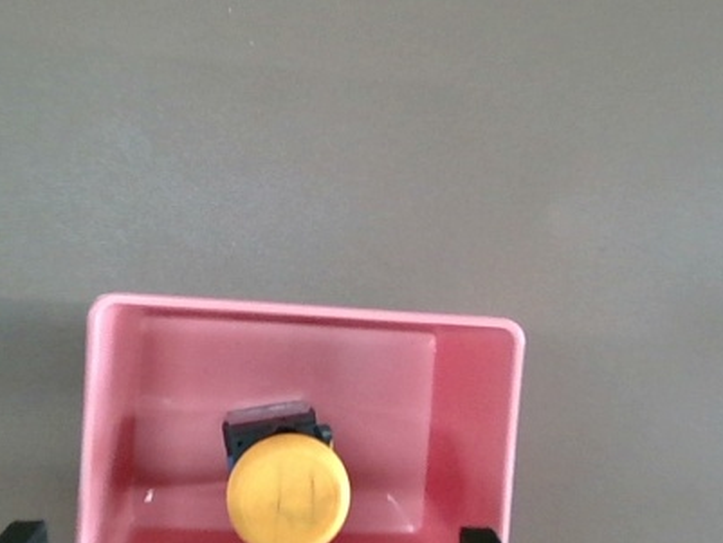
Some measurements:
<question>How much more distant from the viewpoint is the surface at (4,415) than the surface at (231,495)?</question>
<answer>6.1cm.</answer>
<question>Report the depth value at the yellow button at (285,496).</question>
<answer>21.1cm.</answer>
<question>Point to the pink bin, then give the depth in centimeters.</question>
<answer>(107,468), 23.5cm</answer>
